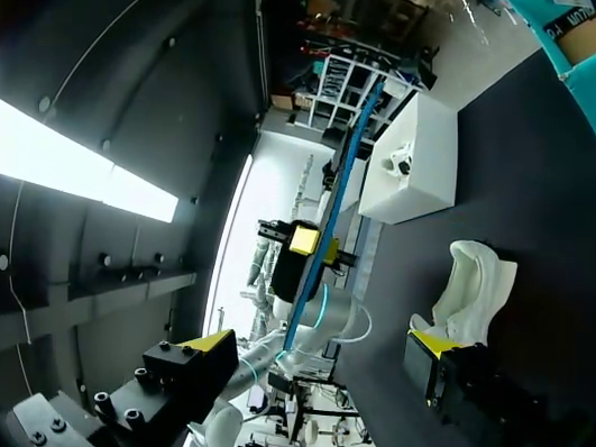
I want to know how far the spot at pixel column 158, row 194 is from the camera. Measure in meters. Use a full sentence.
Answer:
The spot at pixel column 158, row 194 has a depth from the camera of 2.015 meters.
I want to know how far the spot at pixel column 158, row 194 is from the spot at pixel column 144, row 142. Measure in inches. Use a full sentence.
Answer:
The 3D distance between the spot at pixel column 158, row 194 and the spot at pixel column 144, row 142 comes to 48.7 inches.
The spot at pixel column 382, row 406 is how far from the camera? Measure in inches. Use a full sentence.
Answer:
From where the picture was taken, the spot at pixel column 382, row 406 is about 18.7 inches away.
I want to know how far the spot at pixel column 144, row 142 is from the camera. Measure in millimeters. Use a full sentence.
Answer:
The depth of the spot at pixel column 144, row 142 is 2567 millimeters.
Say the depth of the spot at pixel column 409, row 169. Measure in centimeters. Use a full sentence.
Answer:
The estimated depth of the spot at pixel column 409, row 169 from the camera is 69.0 centimeters.
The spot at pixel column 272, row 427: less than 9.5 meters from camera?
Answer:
yes
